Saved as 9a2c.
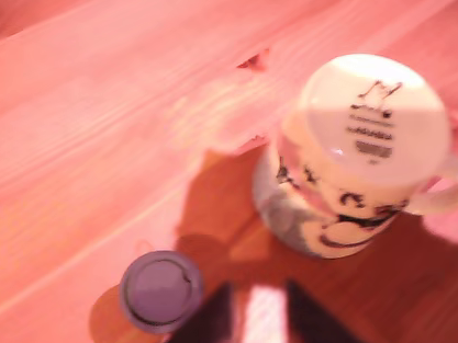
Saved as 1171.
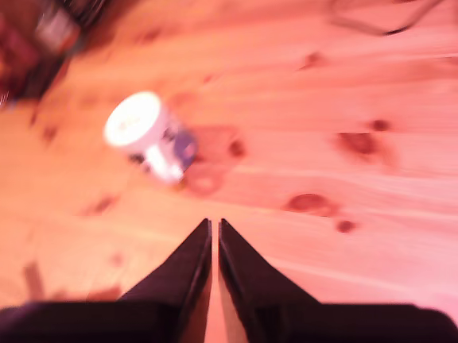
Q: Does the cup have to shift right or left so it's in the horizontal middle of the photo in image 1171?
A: Right
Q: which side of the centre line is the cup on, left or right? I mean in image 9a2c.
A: Right
